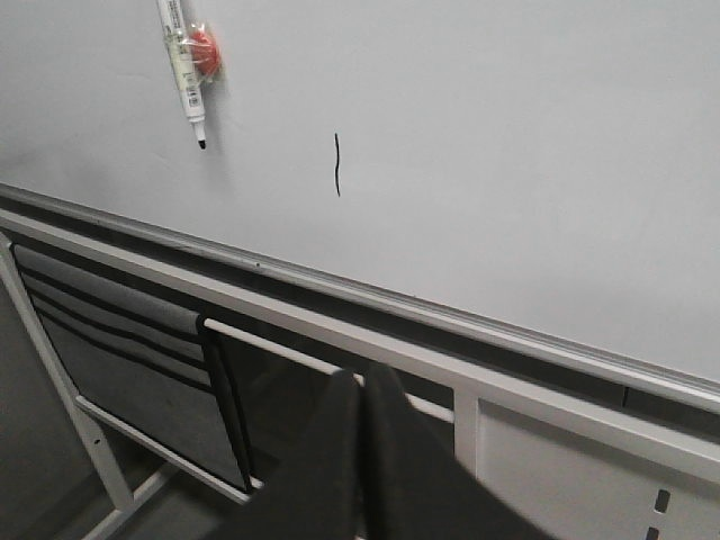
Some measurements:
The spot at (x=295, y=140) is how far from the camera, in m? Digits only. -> 0.398
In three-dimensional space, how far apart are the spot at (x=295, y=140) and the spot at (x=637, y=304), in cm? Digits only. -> 24.7
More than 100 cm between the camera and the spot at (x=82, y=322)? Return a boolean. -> False
